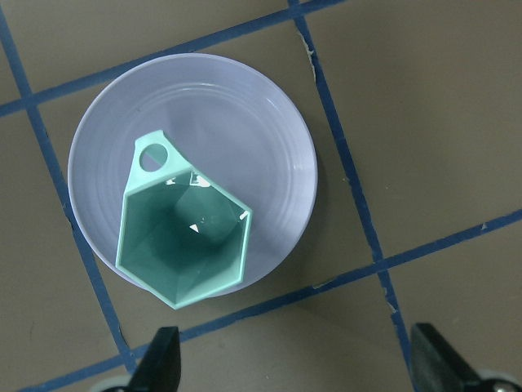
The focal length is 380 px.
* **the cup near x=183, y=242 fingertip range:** 7 inches.
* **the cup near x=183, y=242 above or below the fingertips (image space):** Above.
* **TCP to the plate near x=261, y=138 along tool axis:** 7 inches.
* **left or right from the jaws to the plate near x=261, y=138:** Left.
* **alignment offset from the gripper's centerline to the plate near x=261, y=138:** Left: 1 inch, up: 4 inches.
